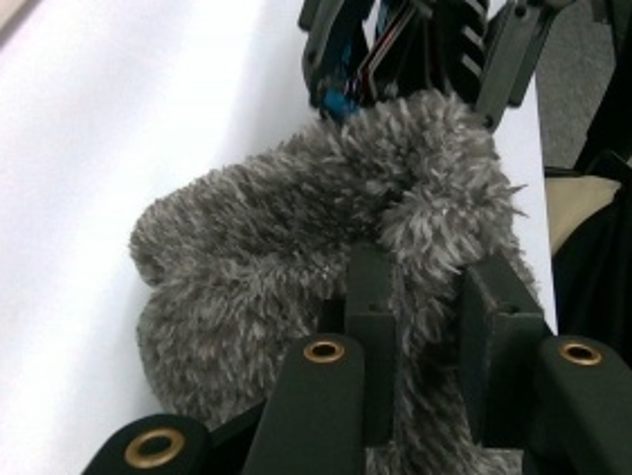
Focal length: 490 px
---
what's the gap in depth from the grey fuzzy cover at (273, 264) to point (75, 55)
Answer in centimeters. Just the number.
14.7
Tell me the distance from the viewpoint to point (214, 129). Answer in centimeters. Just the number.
26.1
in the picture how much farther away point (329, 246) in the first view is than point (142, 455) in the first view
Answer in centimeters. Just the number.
6.4
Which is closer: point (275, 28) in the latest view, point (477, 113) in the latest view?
point (477, 113) in the latest view
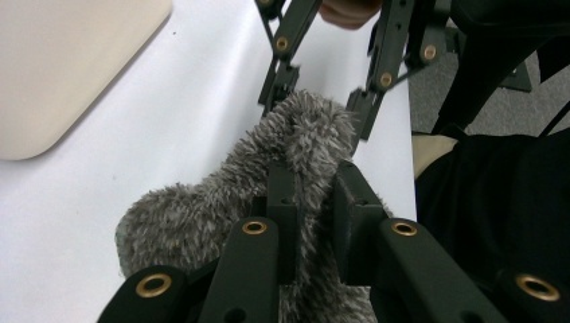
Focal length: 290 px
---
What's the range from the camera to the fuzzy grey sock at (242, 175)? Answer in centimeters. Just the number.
9.7
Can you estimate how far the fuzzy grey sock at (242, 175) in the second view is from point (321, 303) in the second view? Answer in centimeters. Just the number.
4.6
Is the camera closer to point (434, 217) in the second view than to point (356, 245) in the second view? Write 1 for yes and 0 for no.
0
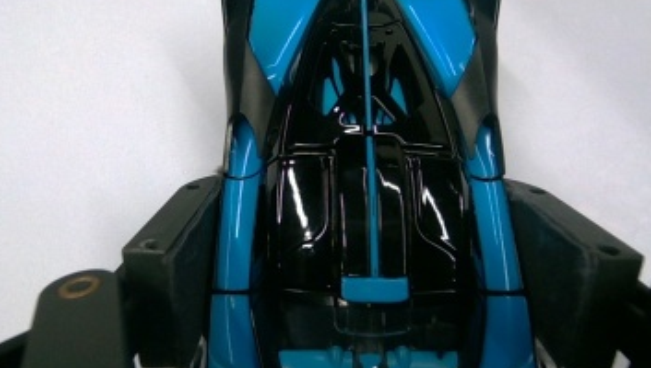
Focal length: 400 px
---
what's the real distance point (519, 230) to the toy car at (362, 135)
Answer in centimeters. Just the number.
3.5
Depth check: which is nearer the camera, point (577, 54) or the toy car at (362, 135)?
toy car at (362, 135)
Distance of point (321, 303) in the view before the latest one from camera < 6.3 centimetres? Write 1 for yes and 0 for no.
0
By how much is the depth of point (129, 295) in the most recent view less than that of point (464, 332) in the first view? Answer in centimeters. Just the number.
2.6
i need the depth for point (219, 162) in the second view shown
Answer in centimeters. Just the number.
26.4
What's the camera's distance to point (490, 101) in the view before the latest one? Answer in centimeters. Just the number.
117.6
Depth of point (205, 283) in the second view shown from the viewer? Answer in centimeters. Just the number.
6.5
